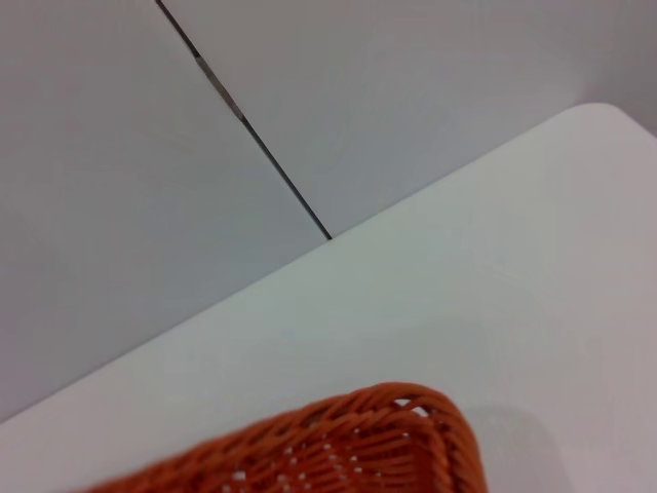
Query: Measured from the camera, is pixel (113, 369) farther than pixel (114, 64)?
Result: yes
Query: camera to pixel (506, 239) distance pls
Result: 38.6 centimetres
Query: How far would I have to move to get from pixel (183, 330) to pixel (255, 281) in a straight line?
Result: 6.6 centimetres
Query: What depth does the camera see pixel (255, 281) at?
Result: 47.3 centimetres
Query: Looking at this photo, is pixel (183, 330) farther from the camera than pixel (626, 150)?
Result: yes
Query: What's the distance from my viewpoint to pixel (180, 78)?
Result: 36.9 centimetres
